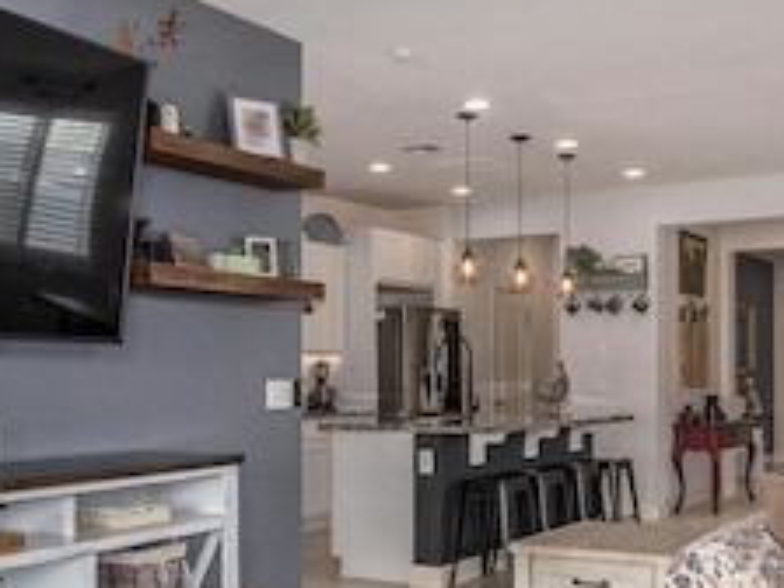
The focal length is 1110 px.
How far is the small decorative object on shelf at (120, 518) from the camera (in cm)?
369.3
